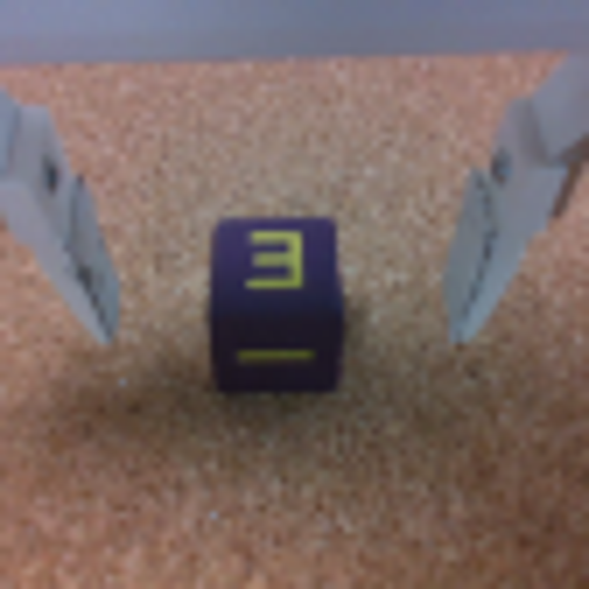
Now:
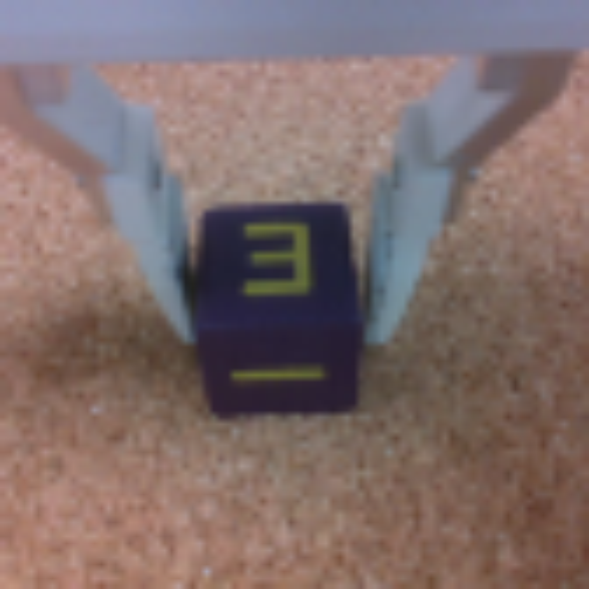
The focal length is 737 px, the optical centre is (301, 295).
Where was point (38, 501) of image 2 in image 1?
[71, 456]
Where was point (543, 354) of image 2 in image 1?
[496, 348]
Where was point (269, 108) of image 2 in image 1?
[271, 139]
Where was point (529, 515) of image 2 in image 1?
[477, 476]
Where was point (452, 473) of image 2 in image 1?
[415, 442]
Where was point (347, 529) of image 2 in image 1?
[327, 483]
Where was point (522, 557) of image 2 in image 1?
[470, 508]
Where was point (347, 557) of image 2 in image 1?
[326, 505]
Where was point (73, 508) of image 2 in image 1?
[100, 462]
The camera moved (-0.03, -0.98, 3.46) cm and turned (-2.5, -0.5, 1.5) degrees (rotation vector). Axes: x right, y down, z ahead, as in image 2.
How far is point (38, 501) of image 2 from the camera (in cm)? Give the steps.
Same point in image 1: (71, 456)
Lens distortion: small
Corrected for the turn = (71, 456) rotated by (2.5, 0.5, -1.5) degrees = (84, 428)
Parallax in y = 428 − 501 = -73 px
Pixels from centre = 428 − 295 = 133 px
Depth = (focal length × move down − pixels from centre × move ahead) / parallax = (737 × (-0.98) − 133 × 3.46) / (-73) = (-722.26 − 460.18) / (-73) = -1182.44 / (-73) = 16.2 cm
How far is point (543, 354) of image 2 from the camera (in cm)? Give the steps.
Same point in image 1: (496, 348)
Lens distortion: small
Corrected for the turn = (496, 348) rotated by (2.5, 0.5, -1.5) degrees = (503, 311)
Parallax in y = 311 − 354 = -43 px
Pixels from centre = 311 − 295 = 16 px
Depth = (focal length × move down − pixels from centre × move ahead) / parallax = (737 × (-0.98) − 16 × 3.46) / (-43) = (-722.26 − 55.36) / (-43) = -777.62 / (-43) = 18.1 cm
